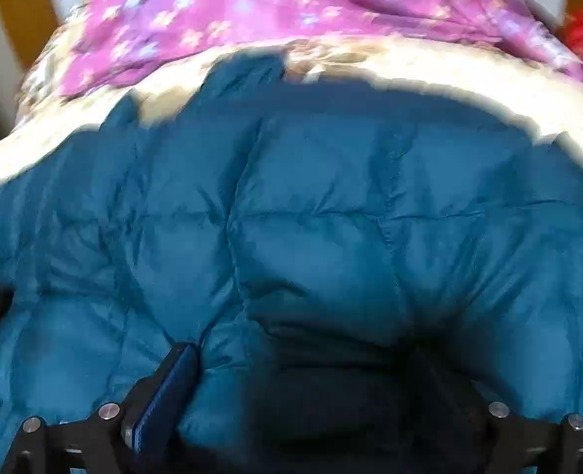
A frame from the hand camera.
- From point (405, 243), how far is point (174, 335) in centimeters? Round it. Number only.
= 11
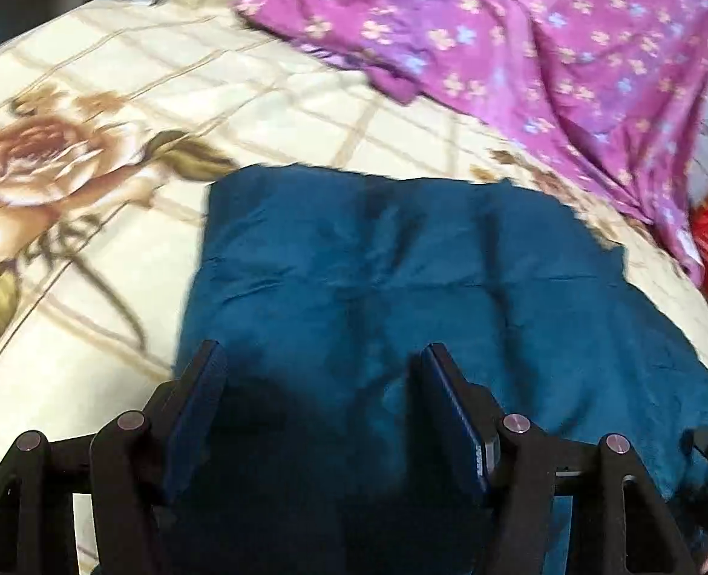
- From point (518, 425), how far is point (261, 404) in centimeters? Round it. Number only.
= 8
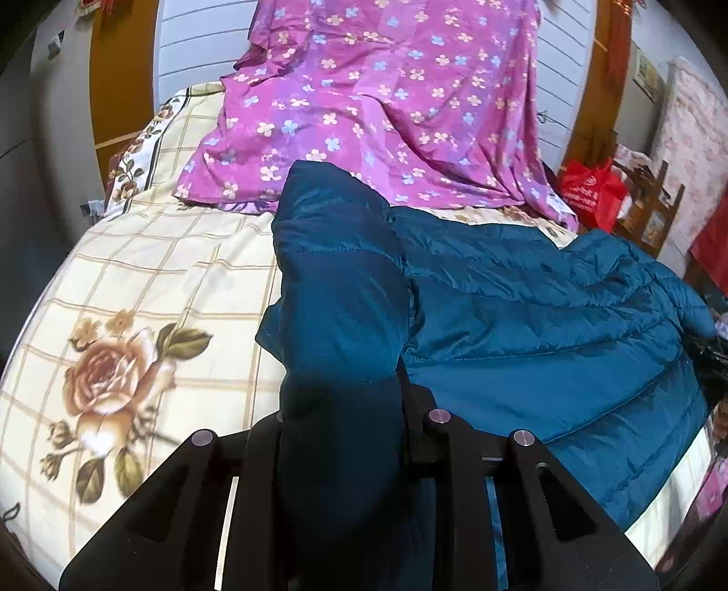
- From point (190, 248), how far is point (412, 428) in centimeters? Round it. Number only.
= 46
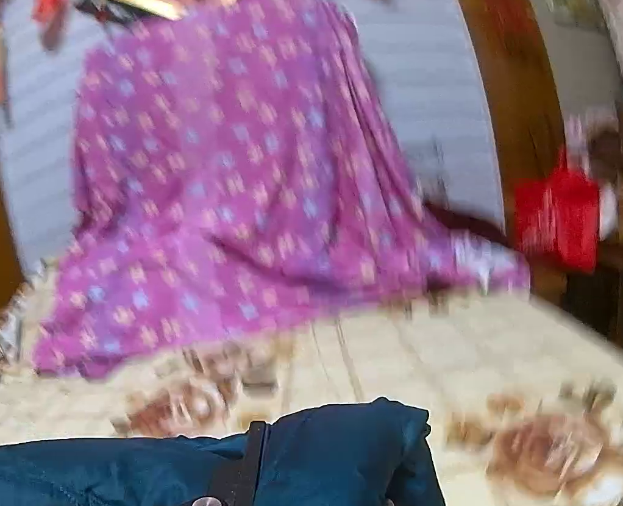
- From point (261, 199), how far is point (254, 25) in centimeters? Round it. Number only.
= 54
